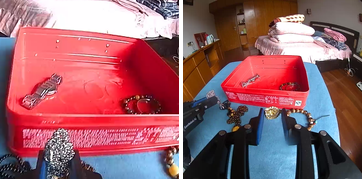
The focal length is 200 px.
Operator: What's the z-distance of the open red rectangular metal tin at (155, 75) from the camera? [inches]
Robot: 14.0 in.
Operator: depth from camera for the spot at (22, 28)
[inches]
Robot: 13.0 in.
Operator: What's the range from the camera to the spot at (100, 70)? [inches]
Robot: 15.5 in.
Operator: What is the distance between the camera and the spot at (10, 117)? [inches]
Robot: 6.7 in.
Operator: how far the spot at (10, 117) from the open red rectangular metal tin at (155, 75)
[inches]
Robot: 10.8 in.
